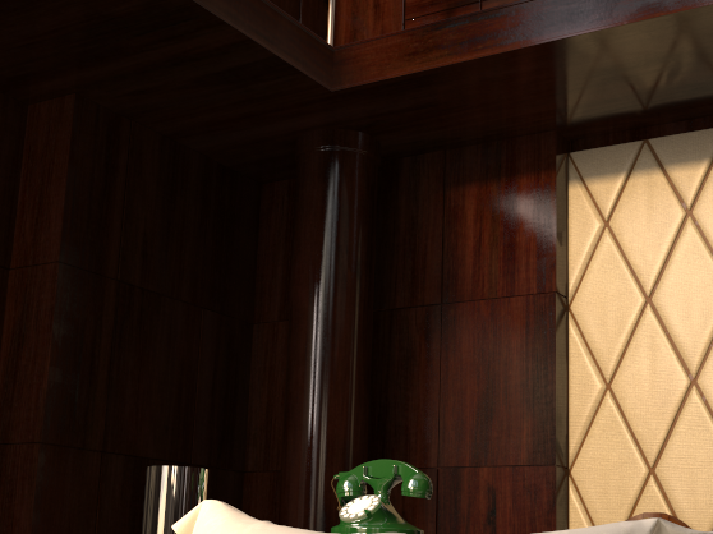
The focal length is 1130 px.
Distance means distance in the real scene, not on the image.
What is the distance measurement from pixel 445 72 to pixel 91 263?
54.5 inches

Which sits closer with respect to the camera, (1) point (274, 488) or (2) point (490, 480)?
(2) point (490, 480)

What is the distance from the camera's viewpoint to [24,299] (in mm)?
3889

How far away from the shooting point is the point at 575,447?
153 inches

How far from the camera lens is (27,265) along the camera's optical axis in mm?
3927

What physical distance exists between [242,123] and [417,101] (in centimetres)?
68

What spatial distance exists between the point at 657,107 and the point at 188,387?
200 centimetres

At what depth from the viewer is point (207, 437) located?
4367mm

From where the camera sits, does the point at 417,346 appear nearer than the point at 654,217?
No

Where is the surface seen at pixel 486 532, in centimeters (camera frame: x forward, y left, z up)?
(389, -45, -92)

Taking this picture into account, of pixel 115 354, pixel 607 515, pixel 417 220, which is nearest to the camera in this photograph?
pixel 607 515

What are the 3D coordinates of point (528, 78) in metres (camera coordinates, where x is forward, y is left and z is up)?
(3.73, -0.56, 0.62)

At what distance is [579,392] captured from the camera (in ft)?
12.9

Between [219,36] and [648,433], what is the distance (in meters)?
1.90

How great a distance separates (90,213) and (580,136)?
179 centimetres

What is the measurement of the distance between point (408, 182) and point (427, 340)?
65 centimetres

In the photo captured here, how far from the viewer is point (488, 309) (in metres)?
4.10

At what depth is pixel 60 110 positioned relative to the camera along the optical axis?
4.02m

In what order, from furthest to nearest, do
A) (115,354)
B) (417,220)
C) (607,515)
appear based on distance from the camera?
(417,220) → (115,354) → (607,515)

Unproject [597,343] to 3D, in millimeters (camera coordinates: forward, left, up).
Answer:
(3937, -844, -266)

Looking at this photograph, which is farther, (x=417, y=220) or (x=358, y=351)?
(x=417, y=220)

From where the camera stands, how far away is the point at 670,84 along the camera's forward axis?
12.2ft

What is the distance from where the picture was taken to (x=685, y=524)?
3530mm
